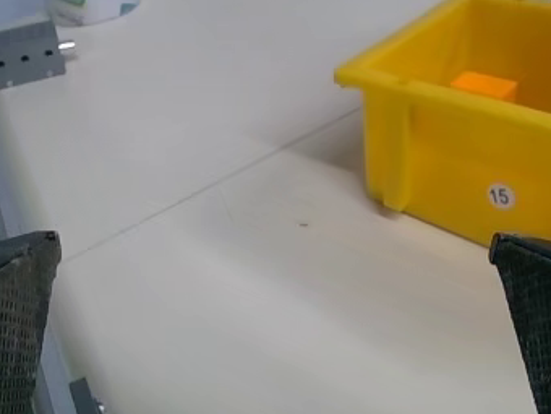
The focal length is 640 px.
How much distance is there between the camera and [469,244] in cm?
30.1

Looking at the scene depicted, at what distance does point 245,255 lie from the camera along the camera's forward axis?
30.9cm

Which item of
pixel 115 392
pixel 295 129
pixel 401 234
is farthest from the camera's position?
pixel 295 129

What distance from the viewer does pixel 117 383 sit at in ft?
0.828

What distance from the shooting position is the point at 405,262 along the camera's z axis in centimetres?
29.5

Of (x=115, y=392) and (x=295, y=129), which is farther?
(x=295, y=129)

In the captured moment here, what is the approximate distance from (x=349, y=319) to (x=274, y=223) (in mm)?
75

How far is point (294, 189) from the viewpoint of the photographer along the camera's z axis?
0.351m

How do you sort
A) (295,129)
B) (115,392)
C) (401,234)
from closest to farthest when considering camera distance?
(115,392) → (401,234) → (295,129)

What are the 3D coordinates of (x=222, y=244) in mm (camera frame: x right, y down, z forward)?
(-26, 18, 318)

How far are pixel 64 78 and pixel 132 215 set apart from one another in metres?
0.205

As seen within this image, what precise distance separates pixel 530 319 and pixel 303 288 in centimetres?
19.4

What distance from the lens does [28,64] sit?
0.491m

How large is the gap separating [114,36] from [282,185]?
0.935 ft

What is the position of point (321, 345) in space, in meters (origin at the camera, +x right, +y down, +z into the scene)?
(0.018, 0.055, 0.261)

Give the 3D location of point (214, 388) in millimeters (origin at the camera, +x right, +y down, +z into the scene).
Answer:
(-24, 70, 247)

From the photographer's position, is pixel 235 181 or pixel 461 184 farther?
pixel 235 181

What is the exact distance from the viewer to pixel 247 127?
0.407 meters

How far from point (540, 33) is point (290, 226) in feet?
0.525

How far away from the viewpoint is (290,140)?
1.279 ft

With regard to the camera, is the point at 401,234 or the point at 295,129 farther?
the point at 295,129

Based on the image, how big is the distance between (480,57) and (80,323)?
25.4 cm

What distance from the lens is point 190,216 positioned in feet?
1.114
